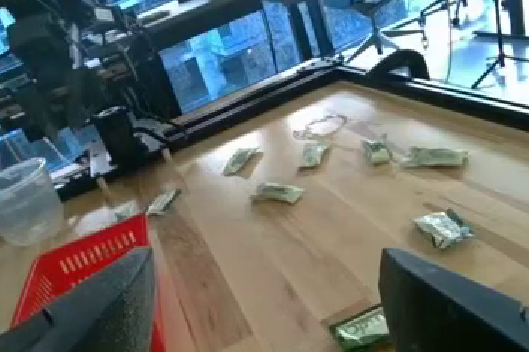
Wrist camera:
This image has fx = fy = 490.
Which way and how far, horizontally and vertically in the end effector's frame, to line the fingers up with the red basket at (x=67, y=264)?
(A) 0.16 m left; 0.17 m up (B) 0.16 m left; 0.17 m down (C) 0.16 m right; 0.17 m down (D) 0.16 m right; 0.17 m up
(B)
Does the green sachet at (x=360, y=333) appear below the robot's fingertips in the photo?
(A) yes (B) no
(A)
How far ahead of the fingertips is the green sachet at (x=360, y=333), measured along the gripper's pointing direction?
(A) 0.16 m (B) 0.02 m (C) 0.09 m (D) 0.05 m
(A)
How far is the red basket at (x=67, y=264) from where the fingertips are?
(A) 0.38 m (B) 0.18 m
(A)
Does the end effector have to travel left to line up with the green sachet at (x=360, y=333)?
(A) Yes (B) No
(B)
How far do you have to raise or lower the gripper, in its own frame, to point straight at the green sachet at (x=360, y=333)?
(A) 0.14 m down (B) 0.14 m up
(A)
